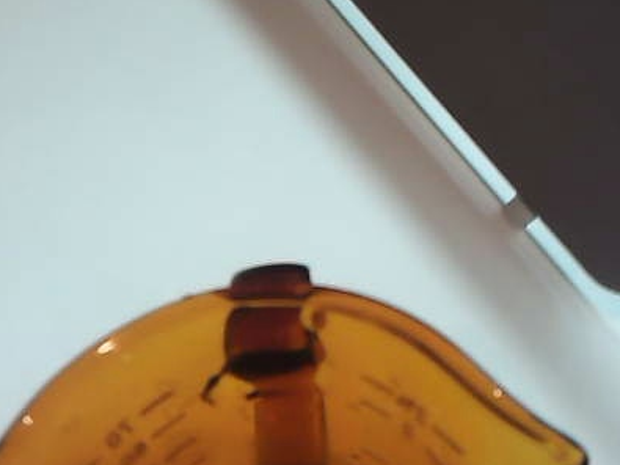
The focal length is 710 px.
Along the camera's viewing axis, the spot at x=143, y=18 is 44.8 centimetres out.
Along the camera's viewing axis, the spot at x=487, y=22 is 47.7 centimetres out.
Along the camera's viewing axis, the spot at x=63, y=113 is 37.4 centimetres out.
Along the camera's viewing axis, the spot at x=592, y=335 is 52.1 centimetres out.
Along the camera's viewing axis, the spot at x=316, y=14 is 55.9 centimetres out.
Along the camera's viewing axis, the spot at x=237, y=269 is 37.8 centimetres out.
